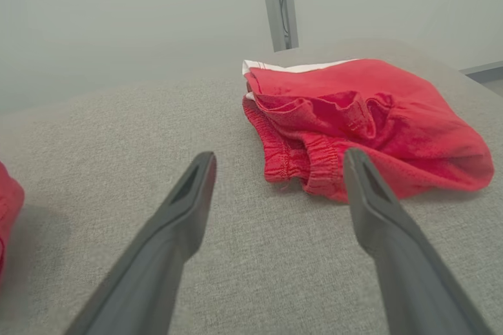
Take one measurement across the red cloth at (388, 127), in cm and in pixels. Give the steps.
True size ~ 14.5 cm
Edges: (260, 137), (465, 122)
Size in the image = sqrt((465 - 260)**2 + (137 - 122)**2) = 206 px
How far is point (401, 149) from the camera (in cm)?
22.0
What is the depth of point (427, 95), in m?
0.260
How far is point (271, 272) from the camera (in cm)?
19.4
